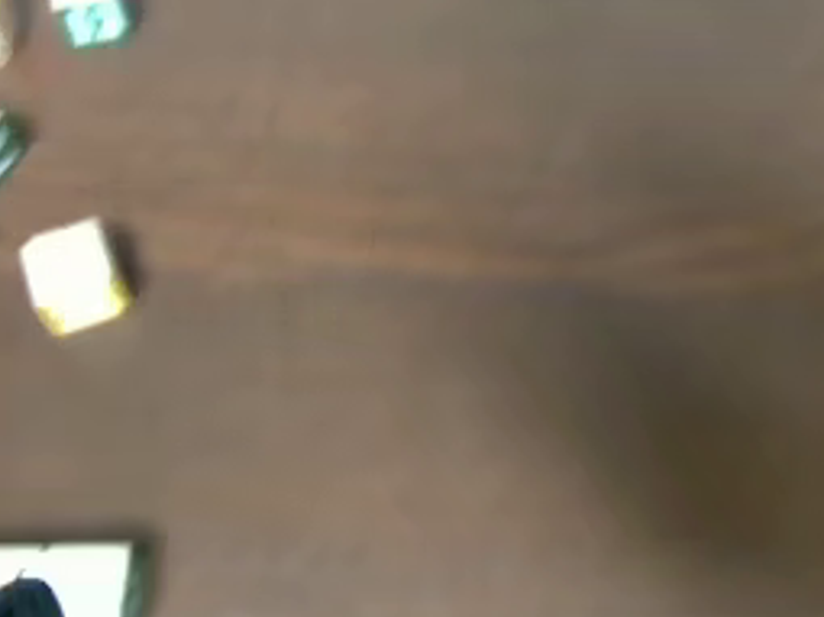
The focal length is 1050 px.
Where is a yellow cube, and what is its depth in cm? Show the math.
Location: (69, 256)
Opposite edges: (57, 231), (91, 325)
Size in the image = √((91 - 57)² + (325 - 231)²) = 100 px
Physical size ≈ 4.3 cm
Distance = focal length · physical size / size in the image = 1050 · 4.3 / 100 = 45.1 cm
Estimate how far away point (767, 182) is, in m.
0.532
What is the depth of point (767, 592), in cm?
43.2
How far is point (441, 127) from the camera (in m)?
0.529
